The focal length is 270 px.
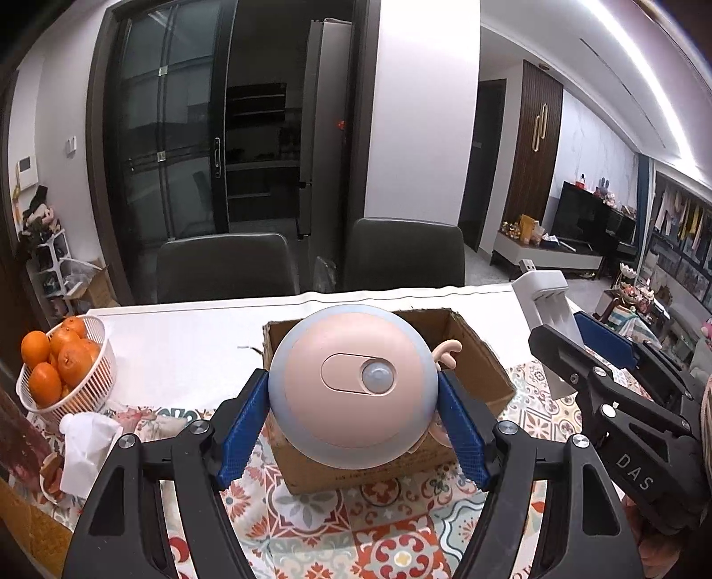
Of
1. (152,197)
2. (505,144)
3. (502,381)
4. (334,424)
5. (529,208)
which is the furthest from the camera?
(529,208)

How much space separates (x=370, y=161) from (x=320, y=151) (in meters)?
0.33

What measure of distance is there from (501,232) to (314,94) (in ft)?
7.22

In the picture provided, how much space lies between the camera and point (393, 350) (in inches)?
3.91

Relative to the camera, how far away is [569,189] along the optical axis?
2.21 metres

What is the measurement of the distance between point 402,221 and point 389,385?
2.536 ft

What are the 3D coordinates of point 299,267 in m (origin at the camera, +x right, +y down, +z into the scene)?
(-0.367, -0.239, 1.836)

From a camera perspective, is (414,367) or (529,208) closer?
(414,367)

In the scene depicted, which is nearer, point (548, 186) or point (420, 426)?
point (420, 426)

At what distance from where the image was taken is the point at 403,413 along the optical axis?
9.1 centimetres

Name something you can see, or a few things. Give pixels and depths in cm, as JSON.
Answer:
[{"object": "patterned tablecloth", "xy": [399, 534], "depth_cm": 22.4}, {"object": "charger", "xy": [544, 307], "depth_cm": 13.0}, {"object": "open cardboard box", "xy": [481, 356], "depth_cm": 28.1}]

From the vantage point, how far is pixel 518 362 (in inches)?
18.41

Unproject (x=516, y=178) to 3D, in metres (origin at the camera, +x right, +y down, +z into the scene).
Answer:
(1.650, -1.249, 2.191)

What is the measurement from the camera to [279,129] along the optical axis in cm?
262.8

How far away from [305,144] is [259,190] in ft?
5.97

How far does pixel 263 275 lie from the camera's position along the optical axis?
636 millimetres

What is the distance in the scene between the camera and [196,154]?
108.2 cm

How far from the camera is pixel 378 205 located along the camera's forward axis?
4.495ft
